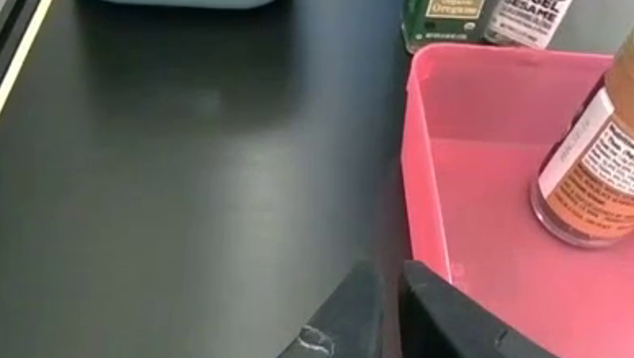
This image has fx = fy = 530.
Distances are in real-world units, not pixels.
Question: Give an estimate of the distance between point [474, 95] and point [15, 262]. Answer in a sentence.
Answer: The 3D distance between point [474, 95] and point [15, 262] comes to 24.5 cm.

Question: Give an estimate of the distance between point [103, 177] and point [200, 84]. Answer in a sentence.
Answer: The 3D distance between point [103, 177] and point [200, 84] comes to 8.4 cm.

Question: Give an estimate of the distance between point [515, 268] and point [427, 239]. Answer in a sentence.
Answer: The 3D distance between point [515, 268] and point [427, 239] comes to 7.7 cm.

Question: Depth of point [517, 129] from the viewer? Answer in a sentence.
Answer: From the look of it, point [517, 129] is 30.9 cm from the camera.

Question: what is distance of point [15, 262] to the camera
Answer in a sentence.
Answer: Point [15, 262] appears at a camera distance of 25.5 cm.

Question: Of point [427, 239] and point [103, 177], which one is farther from the camera? Answer in a sentence.
Answer: Comparing point [427, 239] and point [103, 177], the more distant object is point [103, 177].

